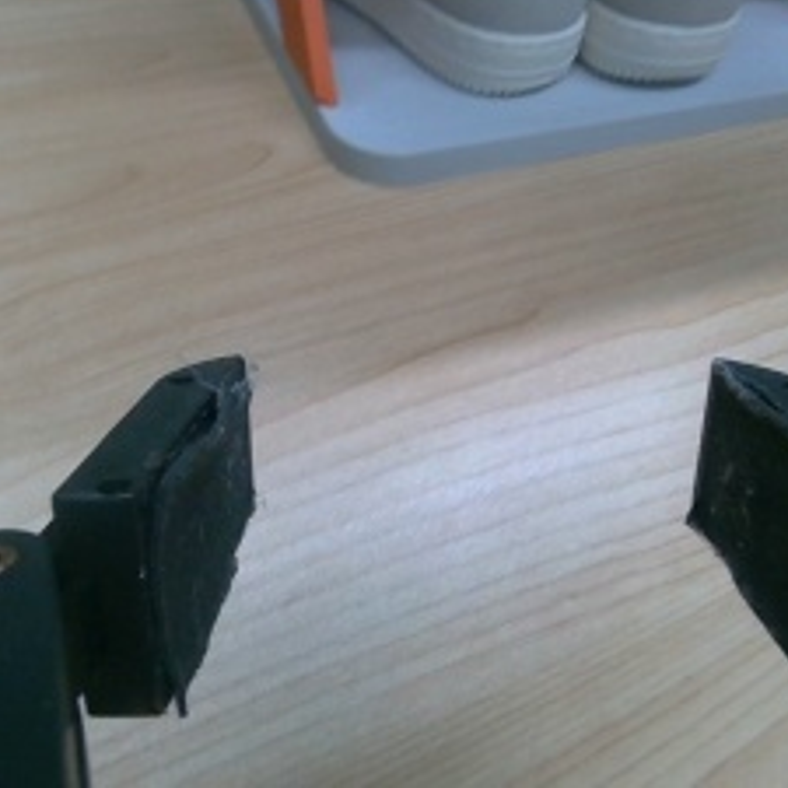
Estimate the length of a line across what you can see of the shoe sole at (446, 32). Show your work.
Real size ≈ 8.6 cm
Edges: (352, 6), (568, 66)
Apparent size = sqrt((568 - 352)^2 + (66 - 6)^2) = 224 px
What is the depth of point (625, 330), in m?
0.219
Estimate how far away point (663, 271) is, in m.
0.235
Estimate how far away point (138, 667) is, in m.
0.069
